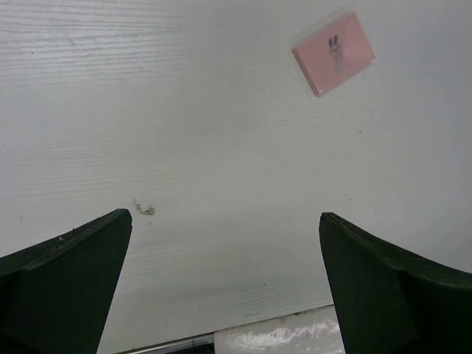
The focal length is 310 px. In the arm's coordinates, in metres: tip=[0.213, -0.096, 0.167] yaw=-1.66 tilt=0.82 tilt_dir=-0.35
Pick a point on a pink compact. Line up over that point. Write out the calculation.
Pink compact: at (338, 52)
Going straight down, the gripper lands at: (186, 183)
Error right in the picture: about 0.148 m
Error up in the picture: about 0.129 m
Picture right, in the arm's axes = (cos(yaw), sin(yaw)) = (cos(-1.66), sin(-1.66)) = (-0.089, -0.996)
Picture up, in the arm's axes = (-sin(yaw), cos(yaw)) = (0.996, -0.089)
Move = error right * picture right + error up * picture up = 0.148 * (-0.089, -0.996) + 0.129 * (0.996, -0.089) = (0.115, -0.159) m
New position = tip + move = (0.213, -0.096) + (0.115, -0.159) = (0.328, -0.255) m
Distance to move = sqrt(0.115^2 + (-0.159)^2) = 0.196 m
Already lined up (within 0.02 m)? 0.196 >= 0.02, so no
